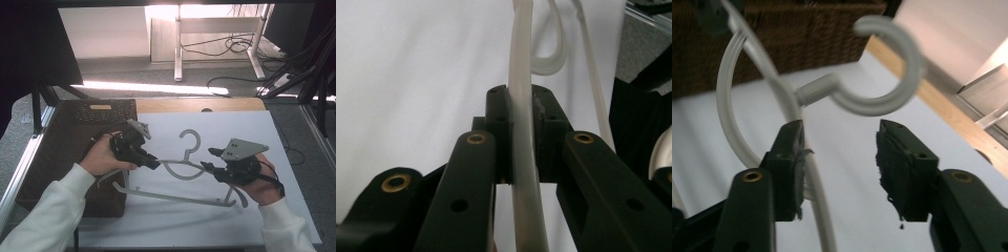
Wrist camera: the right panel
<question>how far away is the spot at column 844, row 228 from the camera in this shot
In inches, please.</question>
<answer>10.1 inches</answer>
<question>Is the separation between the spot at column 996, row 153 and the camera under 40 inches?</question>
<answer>Yes</answer>
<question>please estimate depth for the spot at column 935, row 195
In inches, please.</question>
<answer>3.0 inches</answer>
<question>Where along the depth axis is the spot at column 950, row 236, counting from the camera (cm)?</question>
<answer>6.6 centimeters</answer>
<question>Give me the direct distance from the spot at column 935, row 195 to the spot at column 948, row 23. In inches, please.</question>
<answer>69.7 inches</answer>
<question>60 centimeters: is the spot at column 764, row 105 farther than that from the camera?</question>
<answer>No</answer>
